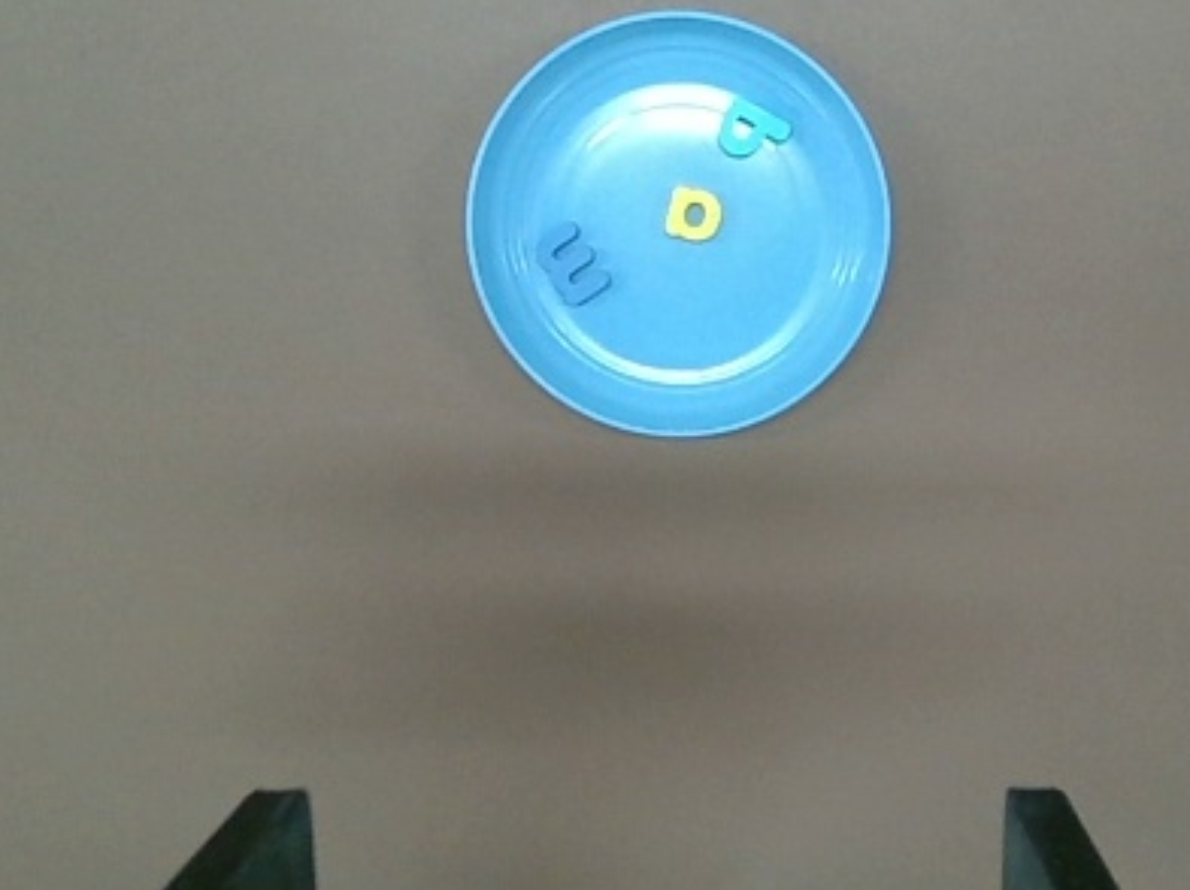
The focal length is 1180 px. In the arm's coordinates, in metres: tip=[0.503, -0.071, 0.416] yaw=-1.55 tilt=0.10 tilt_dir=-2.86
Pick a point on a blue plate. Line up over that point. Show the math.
Blue plate: at (667, 343)
Where the gripper would land: (691, 342)
Offset right in the image ≈ -0.011 m
Offset up in the image ≈ 0.000 m
Image right, in the arm's axes = (cos(yaw), sin(yaw)) = (cos(-1.55), sin(-1.55)) = (0.021, -1.000)
Image up, in the arm's axes = (-sin(yaw), cos(yaw)) = (1.000, 0.021)
Move = offset right × image right + offset up × image up = -0.011 × (0.021, -1.000) + 0.000 × (1.000, 0.021) = (0.000, 0.011) m
Goal = tip + move = (0.503, -0.071) + (0.000, 0.011) = (0.503, -0.060) m
Distance to move = √(0.000² + 0.011²) = 0.011 m
Lined up already (within 0.02 m)? 0.011 < 0.02, so yes
